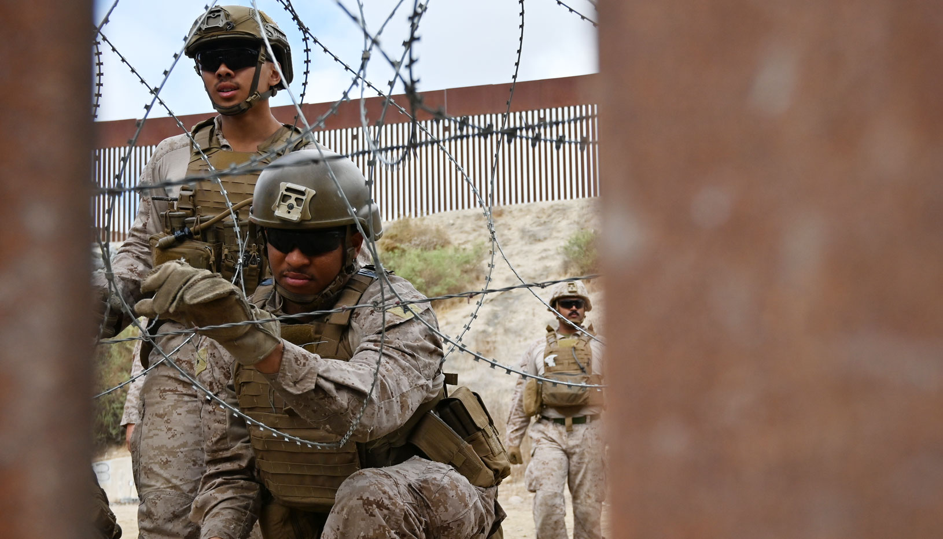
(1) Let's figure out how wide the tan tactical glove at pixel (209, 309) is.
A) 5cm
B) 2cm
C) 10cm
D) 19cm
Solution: C
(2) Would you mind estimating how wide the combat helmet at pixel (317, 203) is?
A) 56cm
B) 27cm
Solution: B
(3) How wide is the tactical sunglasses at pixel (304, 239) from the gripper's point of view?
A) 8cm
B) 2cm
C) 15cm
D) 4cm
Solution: C
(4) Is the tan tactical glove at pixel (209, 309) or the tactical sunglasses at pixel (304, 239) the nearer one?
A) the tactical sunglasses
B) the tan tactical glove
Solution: B
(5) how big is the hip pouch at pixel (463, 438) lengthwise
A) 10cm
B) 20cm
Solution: B
